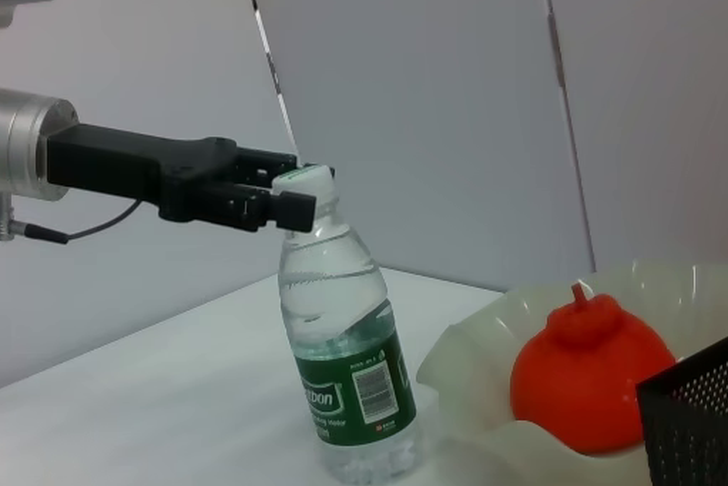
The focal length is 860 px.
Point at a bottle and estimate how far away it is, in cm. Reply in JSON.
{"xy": [338, 317], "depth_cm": 45.1}
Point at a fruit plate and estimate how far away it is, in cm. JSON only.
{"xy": [695, 304], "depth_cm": 51.2}
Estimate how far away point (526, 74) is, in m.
0.600
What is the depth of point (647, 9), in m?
0.500
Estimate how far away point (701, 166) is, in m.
0.508
